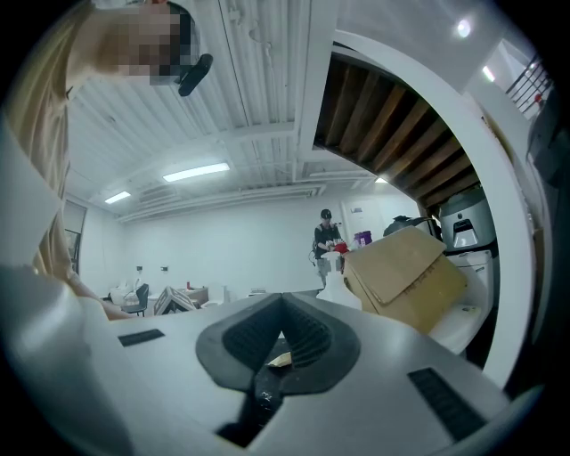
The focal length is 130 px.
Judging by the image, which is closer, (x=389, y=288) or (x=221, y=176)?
(x=389, y=288)

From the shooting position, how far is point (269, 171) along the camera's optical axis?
2.687m

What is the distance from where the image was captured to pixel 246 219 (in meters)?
3.045

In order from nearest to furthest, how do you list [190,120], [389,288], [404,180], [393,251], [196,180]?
[389,288] → [393,251] → [190,120] → [404,180] → [196,180]

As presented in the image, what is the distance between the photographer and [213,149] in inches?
73.21

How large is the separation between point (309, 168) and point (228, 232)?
2.280m

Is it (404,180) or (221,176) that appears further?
(221,176)

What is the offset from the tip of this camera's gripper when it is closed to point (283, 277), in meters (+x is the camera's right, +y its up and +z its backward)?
(0.001, -1.018, -2.624)

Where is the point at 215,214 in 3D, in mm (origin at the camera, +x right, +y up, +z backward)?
(-1665, 309, -3079)

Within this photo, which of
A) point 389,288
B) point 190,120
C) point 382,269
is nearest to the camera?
point 389,288

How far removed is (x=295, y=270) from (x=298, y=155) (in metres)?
2.204

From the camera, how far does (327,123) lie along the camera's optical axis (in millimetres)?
1561

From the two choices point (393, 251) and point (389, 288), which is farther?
point (393, 251)

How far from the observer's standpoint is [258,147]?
2.022 m

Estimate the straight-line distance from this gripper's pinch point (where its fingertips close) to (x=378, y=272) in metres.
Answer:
0.519

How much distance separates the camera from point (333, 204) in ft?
10.279

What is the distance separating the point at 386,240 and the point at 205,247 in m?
3.330

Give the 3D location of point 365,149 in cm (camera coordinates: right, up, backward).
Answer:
(112.5, 107.1, -153.4)

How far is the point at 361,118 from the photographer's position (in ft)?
3.897

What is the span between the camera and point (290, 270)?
2.768 metres

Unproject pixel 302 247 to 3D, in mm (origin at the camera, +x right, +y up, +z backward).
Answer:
(401, -445, -2887)

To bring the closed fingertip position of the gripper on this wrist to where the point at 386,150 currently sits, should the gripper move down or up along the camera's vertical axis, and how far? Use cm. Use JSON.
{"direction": "up", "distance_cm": 104.9}

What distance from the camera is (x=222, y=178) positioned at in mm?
2677

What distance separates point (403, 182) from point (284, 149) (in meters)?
2.018

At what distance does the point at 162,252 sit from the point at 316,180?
4228mm

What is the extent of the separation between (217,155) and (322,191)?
7.327 feet

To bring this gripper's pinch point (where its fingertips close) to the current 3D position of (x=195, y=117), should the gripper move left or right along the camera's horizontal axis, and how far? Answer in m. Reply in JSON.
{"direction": "left", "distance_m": 1.159}
